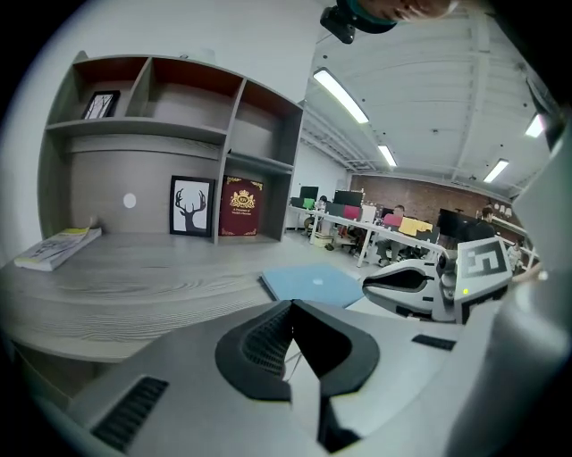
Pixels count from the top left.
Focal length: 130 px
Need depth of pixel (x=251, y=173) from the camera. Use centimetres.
51.0 cm
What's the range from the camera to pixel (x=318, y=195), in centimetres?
441.4 cm
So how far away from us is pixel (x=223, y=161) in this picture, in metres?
0.337 m
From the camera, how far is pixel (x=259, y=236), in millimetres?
567 mm
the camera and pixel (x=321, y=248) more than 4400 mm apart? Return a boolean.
false
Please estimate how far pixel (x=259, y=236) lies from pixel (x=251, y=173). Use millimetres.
261 mm
